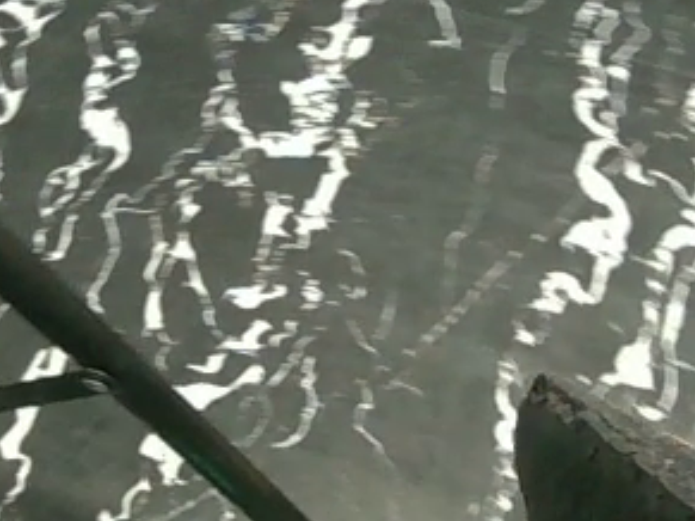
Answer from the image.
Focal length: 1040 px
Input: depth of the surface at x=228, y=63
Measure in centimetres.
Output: Roughly 47.9 centimetres from the viewpoint.
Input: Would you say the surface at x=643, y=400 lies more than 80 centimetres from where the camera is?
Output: No
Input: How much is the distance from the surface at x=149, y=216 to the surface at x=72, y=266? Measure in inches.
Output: The distance is about 1.6 inches.
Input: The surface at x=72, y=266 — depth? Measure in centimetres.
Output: The camera is 41.4 centimetres from the surface at x=72, y=266.
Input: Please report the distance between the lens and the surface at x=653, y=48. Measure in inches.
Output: 20.6 inches, roughly.
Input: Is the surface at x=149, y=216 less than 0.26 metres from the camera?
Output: No
